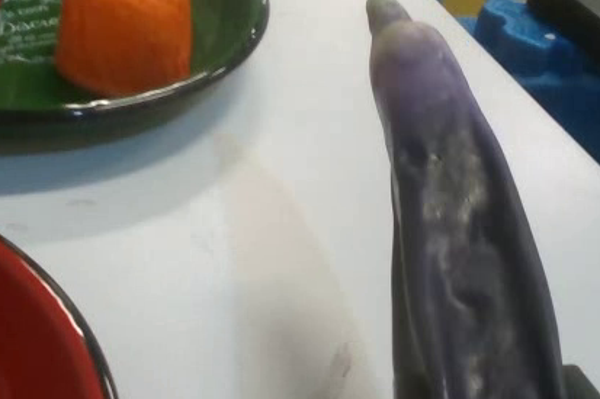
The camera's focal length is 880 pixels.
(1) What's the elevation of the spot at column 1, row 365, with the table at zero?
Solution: Approx. 1.6 cm
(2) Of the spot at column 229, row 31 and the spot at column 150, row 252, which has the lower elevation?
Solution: The spot at column 150, row 252
